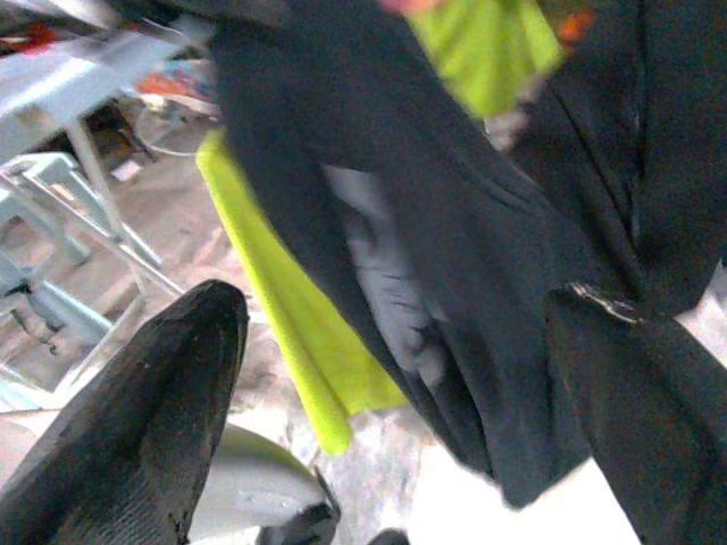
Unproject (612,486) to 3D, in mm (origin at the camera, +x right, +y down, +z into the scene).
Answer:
(43, 37, 77)

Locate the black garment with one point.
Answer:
[454, 260]

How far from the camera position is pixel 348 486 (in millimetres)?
852

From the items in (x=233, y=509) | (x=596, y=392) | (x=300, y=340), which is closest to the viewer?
(x=596, y=392)

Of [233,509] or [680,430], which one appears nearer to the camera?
[680,430]

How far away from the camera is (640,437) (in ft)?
0.228

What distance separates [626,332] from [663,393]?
12 mm

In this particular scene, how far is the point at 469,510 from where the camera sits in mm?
772

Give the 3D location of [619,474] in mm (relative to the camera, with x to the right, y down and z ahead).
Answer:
(42, 34, 75)

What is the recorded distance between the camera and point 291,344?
23.56 inches

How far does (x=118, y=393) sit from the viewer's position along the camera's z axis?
0.204 feet

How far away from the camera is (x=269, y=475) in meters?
0.426

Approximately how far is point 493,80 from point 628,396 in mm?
549

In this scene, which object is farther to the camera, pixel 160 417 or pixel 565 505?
pixel 565 505

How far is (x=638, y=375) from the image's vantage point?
6.9 cm

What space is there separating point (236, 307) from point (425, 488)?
2.714ft

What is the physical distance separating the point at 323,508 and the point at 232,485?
0.505ft

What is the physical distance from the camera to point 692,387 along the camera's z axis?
0.062m
